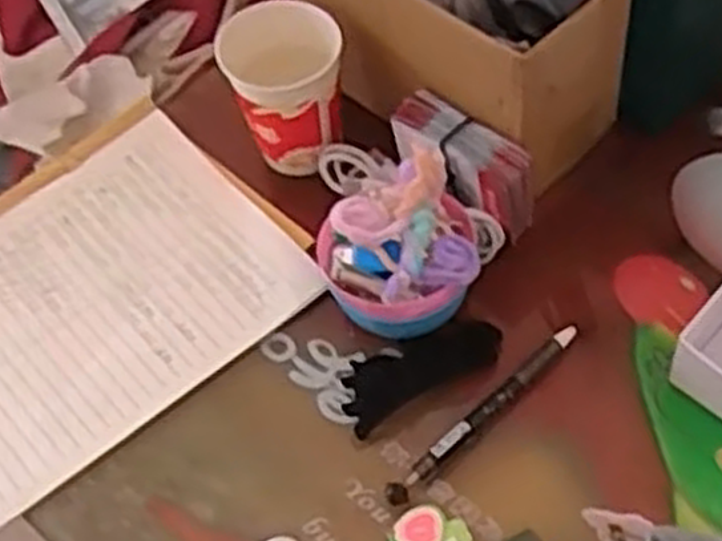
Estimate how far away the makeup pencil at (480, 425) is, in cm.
59.4
